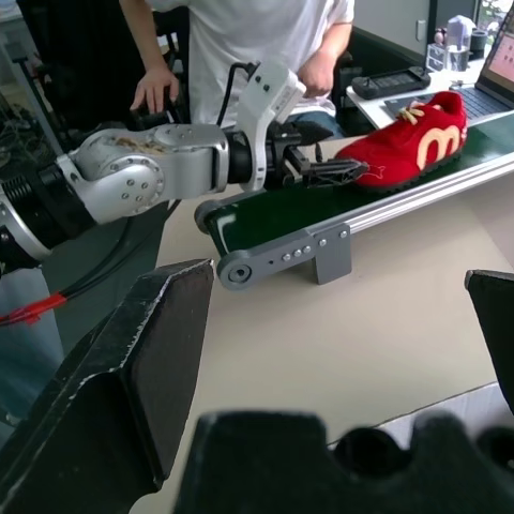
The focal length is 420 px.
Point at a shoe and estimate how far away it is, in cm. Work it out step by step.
Position in the image: (399, 152)
Edge pixels: (395, 121), (425, 173)
Size in pixels = √((425 - 395)² + (173 - 121)²) = 60 px
True size ≈ 6.1 cm
Depth = focal length × true size / size in pixels = 420 × 6.1 / 60 = 42.7 cm
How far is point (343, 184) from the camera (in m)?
0.43
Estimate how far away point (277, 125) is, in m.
0.38
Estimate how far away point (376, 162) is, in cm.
41.1
